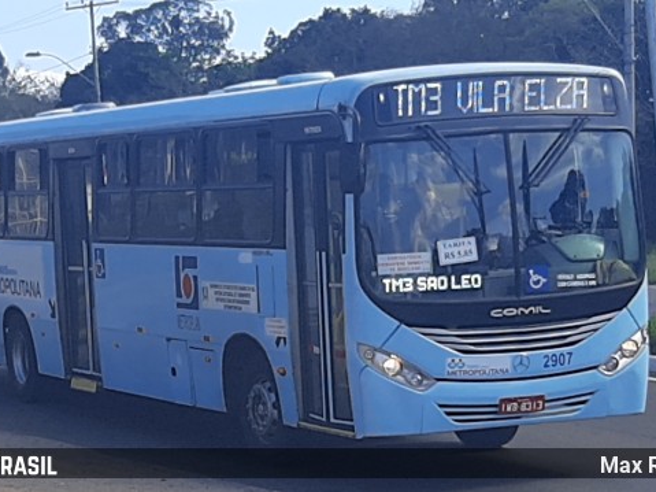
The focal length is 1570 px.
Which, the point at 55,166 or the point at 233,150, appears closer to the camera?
the point at 233,150

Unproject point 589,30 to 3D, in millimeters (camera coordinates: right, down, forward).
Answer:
(7797, -6412, 46904)

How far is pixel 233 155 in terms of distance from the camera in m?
12.5

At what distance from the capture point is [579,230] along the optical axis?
1092 cm

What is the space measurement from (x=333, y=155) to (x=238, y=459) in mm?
2599

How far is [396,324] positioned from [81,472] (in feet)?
9.55

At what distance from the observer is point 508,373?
10496 mm

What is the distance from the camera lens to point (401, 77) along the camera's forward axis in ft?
35.5

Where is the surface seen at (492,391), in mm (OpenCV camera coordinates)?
(1093, 966, 10446)

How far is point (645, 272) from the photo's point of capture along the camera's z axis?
443 inches

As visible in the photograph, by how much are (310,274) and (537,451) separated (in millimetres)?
2338

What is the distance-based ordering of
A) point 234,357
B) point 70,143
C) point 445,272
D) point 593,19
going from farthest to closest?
point 593,19 > point 70,143 > point 234,357 > point 445,272

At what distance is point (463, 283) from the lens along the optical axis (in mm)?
10519

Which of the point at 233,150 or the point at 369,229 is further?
the point at 233,150

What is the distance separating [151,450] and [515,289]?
149 inches

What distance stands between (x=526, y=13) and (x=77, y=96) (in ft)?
77.5

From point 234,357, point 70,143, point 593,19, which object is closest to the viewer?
point 234,357

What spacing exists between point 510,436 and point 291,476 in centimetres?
185

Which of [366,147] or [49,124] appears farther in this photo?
[49,124]

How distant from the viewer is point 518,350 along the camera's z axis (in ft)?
34.6

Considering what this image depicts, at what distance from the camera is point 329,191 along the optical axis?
11.2 metres

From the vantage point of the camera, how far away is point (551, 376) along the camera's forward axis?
10.7 m

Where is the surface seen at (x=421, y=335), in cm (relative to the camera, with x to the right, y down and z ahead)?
(62, 59, 1047)
